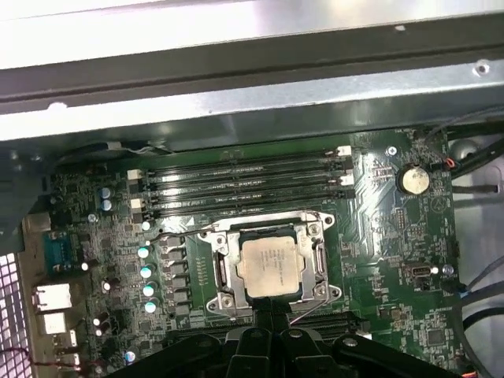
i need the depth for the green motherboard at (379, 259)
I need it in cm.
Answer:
24 cm.
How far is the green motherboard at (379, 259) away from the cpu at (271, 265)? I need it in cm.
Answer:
8 cm.
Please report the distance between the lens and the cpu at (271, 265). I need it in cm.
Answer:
23 cm.
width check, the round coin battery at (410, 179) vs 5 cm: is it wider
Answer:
No.
